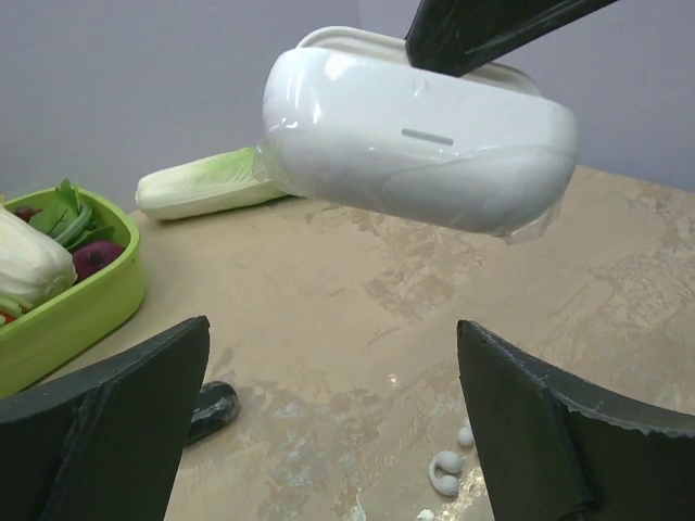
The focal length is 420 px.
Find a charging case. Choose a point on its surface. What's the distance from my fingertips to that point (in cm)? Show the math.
Where the fingertips would meet: at (330, 333), depth ≈ 14.8 cm
Charging case: at (471, 152), depth ≈ 7.8 cm
Forward = object depth − fingertip depth = 7.8 − 14.8 = -7.0 cm
Right of the fingertips ≈ 3.0 cm
Down from the fingertips ≈ -4.5 cm
Total distance = √(forward² + right² + down²) = √((-7.0)² + 3.0² + (-4.5)²) = 8.8 cm
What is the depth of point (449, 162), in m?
0.079
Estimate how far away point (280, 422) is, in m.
0.339
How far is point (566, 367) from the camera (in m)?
0.350
